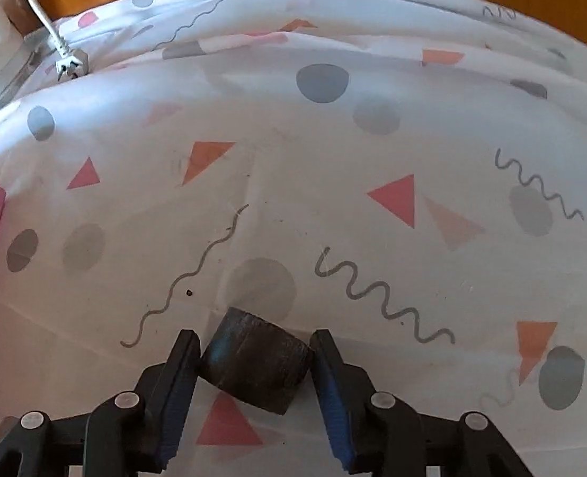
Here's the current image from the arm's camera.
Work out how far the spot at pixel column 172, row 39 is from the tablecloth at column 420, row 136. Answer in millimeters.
216 mm

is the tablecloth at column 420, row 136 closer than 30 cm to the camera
yes

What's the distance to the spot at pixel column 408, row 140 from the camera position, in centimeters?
16.3 cm

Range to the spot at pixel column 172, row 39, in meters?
0.230 m

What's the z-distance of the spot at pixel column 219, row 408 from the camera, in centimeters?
11.5 cm

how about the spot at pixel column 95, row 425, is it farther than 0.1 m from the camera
no

